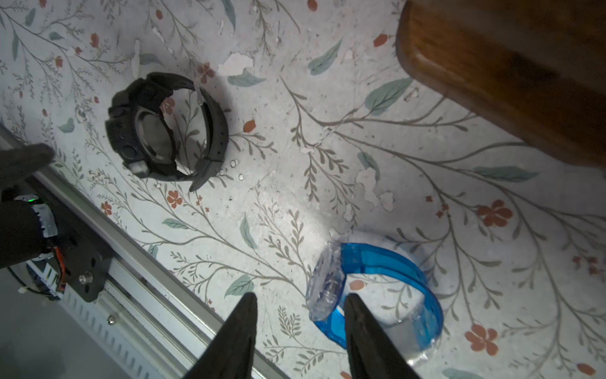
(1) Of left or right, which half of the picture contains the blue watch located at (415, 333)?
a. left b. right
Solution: b
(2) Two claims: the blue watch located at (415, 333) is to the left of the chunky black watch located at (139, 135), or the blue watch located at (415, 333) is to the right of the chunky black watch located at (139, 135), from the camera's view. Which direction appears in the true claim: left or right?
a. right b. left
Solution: a
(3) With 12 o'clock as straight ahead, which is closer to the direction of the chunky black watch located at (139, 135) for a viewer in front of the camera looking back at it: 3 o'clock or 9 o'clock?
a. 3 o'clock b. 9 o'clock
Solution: a
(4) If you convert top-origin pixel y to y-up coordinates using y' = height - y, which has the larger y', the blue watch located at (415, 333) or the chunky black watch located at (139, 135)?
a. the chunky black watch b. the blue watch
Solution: a
